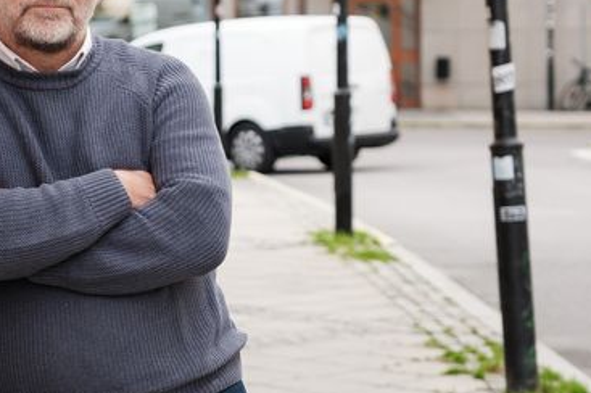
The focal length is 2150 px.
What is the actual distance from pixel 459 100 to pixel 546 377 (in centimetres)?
3597

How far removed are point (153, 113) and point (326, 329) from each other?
772 centimetres

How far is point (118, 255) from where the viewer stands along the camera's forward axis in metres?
3.40

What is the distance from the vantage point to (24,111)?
349 cm

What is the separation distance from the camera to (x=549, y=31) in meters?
44.8

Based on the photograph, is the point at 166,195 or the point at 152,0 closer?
the point at 166,195

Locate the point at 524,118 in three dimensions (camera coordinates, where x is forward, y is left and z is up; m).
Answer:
(40.33, -4.27, 1.46)

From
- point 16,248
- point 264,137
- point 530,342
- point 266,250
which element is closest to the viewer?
point 16,248

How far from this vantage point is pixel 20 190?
3.40 meters

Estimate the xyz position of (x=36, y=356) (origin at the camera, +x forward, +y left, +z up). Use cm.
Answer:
(336, 41, -25)

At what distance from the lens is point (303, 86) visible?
86.8 feet

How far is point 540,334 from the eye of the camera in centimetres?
1143

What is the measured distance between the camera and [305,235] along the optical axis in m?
16.9

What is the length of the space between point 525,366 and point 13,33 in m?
5.77

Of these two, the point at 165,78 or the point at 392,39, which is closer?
the point at 165,78

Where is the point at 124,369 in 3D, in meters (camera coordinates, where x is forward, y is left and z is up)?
(3.36, 0.27, -0.27)

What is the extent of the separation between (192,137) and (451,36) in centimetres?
4176

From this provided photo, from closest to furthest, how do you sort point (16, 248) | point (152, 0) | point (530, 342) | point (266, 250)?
point (16, 248) → point (530, 342) → point (266, 250) → point (152, 0)

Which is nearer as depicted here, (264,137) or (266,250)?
(266,250)

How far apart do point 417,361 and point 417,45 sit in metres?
35.4

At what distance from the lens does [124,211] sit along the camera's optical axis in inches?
135

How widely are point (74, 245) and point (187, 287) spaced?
254 millimetres

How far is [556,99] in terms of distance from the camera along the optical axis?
1754 inches
